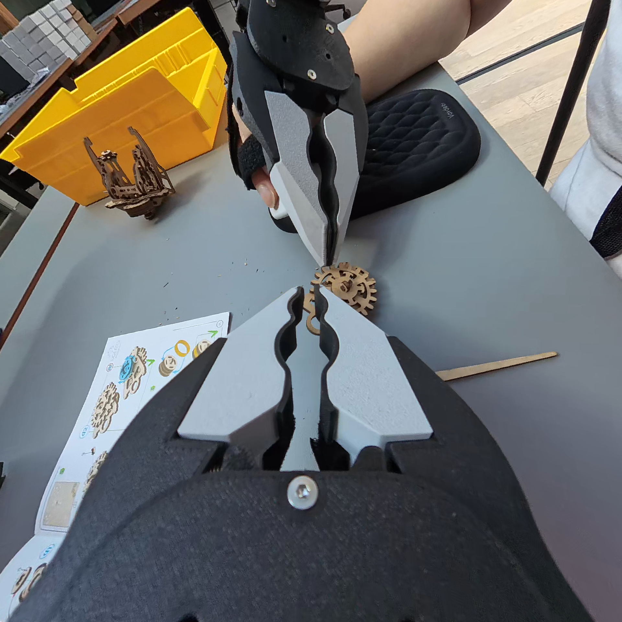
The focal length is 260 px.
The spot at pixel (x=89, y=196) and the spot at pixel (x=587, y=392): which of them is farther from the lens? the spot at pixel (x=89, y=196)
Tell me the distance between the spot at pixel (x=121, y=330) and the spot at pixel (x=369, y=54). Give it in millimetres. about 361 mm
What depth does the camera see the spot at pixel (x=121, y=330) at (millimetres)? about 261 mm
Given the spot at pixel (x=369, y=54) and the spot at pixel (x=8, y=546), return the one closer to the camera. the spot at pixel (x=8, y=546)
